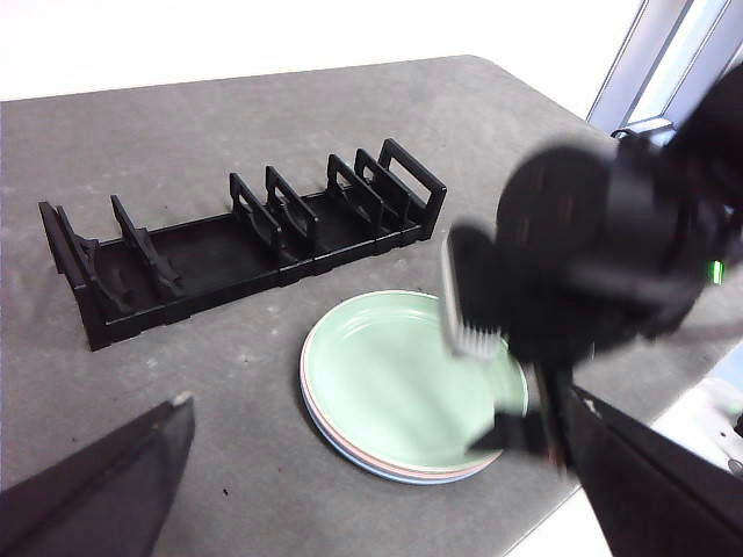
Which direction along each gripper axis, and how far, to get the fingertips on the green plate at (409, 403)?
right by 2.6 cm, down by 20.8 cm and forward by 31.3 cm
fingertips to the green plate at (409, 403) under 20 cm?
no
